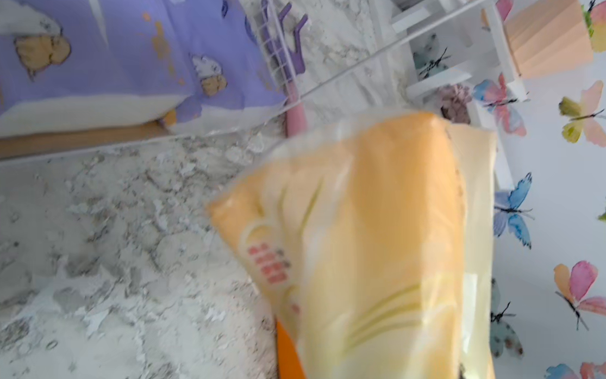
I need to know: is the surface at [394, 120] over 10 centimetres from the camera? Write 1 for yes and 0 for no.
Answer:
0
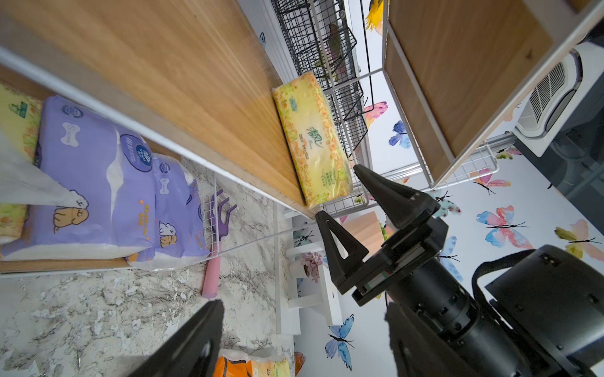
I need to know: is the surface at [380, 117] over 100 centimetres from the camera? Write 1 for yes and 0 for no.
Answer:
0
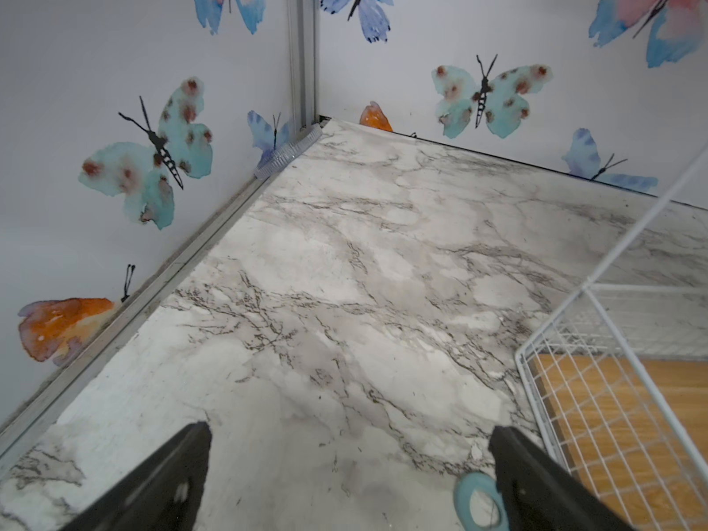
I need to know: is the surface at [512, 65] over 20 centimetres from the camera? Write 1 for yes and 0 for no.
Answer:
1
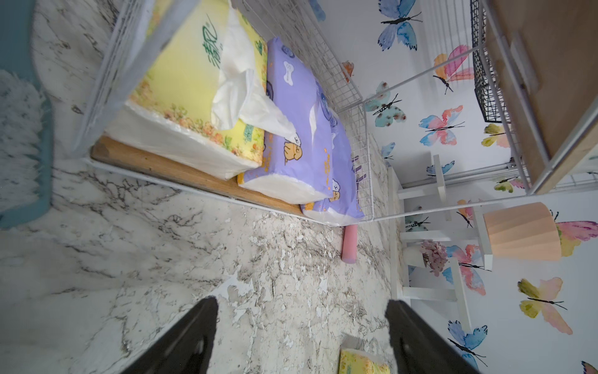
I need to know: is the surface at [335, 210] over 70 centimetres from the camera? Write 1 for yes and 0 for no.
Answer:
0
